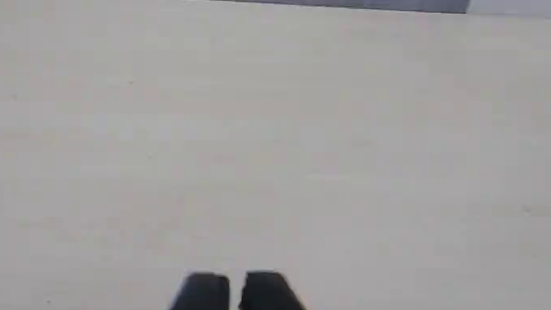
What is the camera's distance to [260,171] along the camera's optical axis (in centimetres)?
44.8

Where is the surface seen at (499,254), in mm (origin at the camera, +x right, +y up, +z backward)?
(124, -56, -410)

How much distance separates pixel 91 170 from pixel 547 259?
26.5 centimetres

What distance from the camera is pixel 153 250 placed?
37.5 centimetres

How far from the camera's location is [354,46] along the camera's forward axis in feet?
2.032

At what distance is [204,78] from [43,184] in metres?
0.171

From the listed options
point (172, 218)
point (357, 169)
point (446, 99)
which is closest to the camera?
point (172, 218)

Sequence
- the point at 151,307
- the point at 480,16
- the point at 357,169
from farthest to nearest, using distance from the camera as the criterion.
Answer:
the point at 480,16, the point at 357,169, the point at 151,307

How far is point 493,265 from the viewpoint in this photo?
401 mm

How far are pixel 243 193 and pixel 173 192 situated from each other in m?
0.042

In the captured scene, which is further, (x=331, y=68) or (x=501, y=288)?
(x=331, y=68)

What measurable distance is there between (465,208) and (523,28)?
31.8 cm

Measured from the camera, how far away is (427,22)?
0.683 m

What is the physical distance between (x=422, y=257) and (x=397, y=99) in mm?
179

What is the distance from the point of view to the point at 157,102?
0.503m

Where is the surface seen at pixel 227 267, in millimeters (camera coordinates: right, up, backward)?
(-25, -58, -372)

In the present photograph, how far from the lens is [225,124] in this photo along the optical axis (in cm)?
49.0

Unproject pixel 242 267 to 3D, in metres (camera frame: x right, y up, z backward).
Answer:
(-0.017, -0.059, -0.373)

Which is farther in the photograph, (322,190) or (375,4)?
(375,4)

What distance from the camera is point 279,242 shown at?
0.393 m

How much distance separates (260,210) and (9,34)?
0.284 metres

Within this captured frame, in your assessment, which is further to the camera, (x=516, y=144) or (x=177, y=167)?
(x=516, y=144)

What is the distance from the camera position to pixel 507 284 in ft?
1.276
